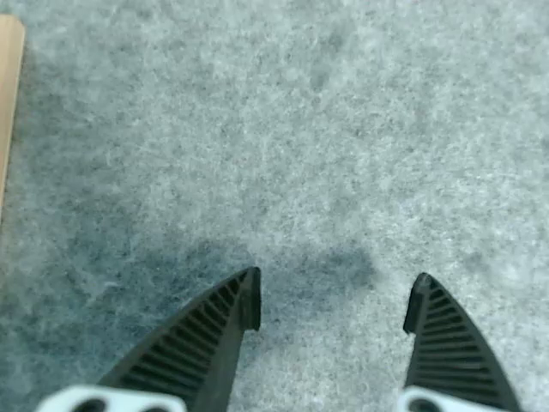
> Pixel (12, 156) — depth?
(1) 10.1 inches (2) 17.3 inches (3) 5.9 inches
3
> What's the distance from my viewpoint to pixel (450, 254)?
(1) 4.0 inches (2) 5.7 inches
2
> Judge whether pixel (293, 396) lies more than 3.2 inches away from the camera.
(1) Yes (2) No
1
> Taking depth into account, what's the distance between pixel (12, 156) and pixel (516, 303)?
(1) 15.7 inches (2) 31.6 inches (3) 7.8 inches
3
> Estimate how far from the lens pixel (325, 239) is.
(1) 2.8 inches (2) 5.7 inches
2
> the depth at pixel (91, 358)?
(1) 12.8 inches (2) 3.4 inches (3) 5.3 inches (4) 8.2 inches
3
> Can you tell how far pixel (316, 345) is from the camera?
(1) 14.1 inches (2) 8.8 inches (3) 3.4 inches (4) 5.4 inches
4
